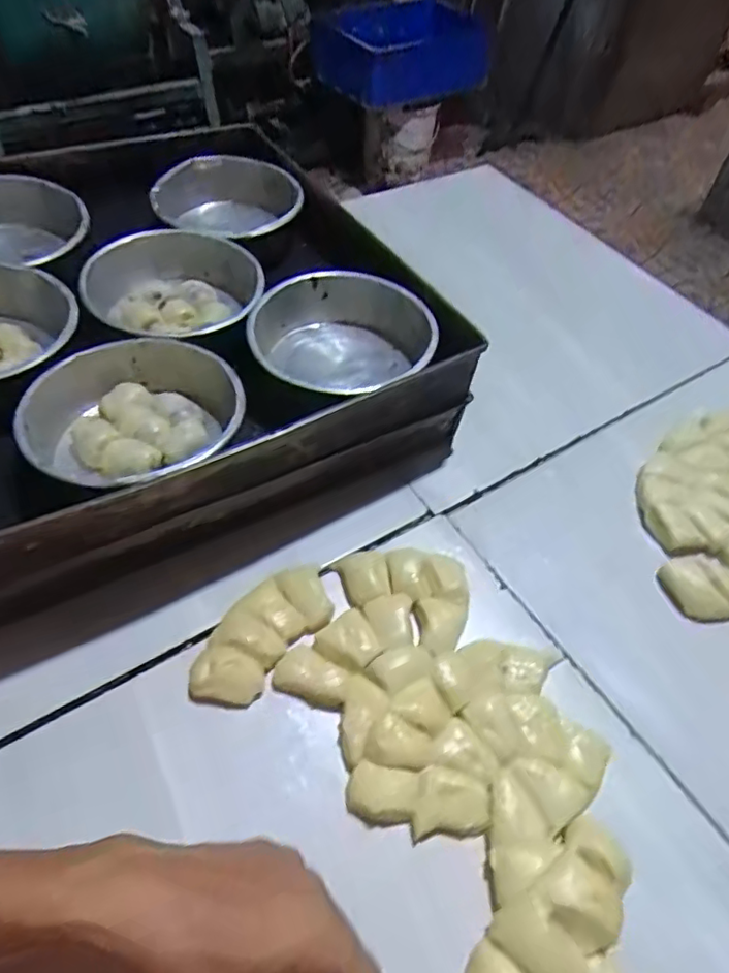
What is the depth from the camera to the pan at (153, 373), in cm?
45.3
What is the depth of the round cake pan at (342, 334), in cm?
53.7
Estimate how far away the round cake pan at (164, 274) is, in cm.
56.3
